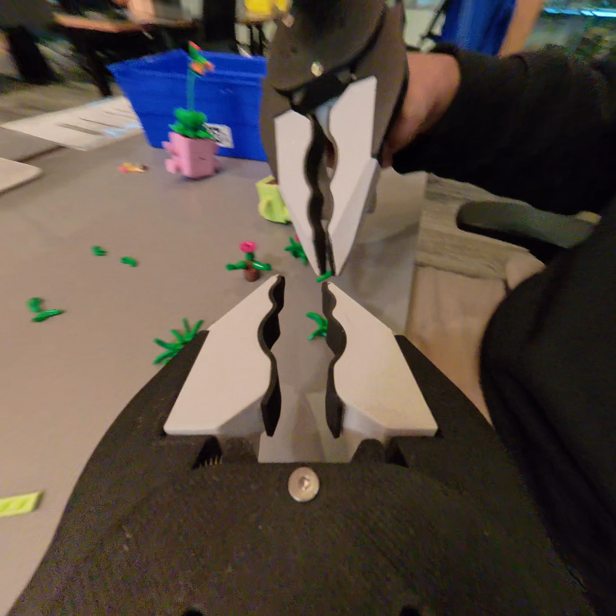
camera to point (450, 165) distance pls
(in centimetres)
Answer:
23.7
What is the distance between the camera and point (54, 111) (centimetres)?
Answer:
254.6
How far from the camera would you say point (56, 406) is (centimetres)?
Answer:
17.0
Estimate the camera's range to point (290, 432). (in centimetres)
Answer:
16.6
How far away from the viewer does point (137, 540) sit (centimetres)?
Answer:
4.3
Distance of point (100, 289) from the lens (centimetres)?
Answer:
23.6
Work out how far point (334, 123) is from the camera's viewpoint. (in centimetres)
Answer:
14.4
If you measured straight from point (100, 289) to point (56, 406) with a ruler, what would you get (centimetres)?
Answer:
10.8
